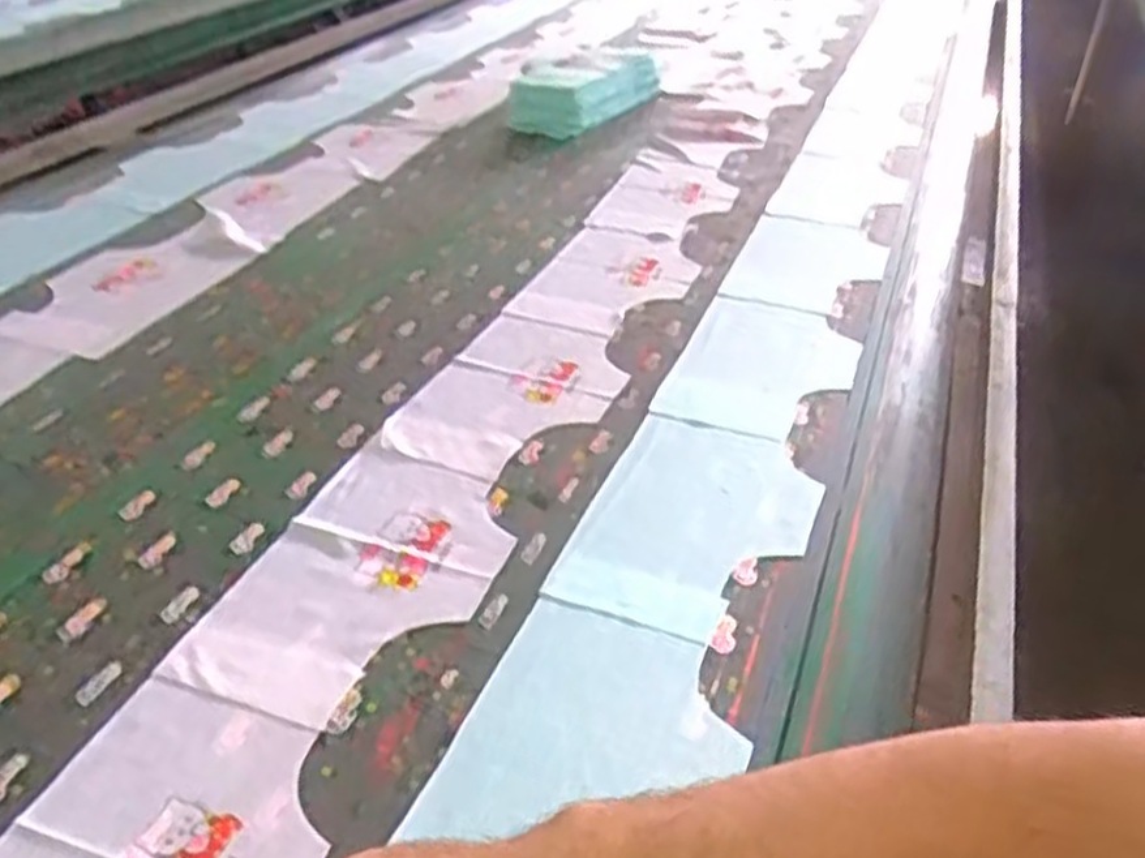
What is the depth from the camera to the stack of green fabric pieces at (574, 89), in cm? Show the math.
Edges: (508, 106), (659, 81)
True size across the view ≈ 25.6 cm
Size in the image = √((659 − 508)² + (106 − 81)²) = 153 px
Focal length ≈ 1000 px
Distance from the camera = focal length × true size / size in the image = 1000 × 25.6 / 153 = 167.3 cm
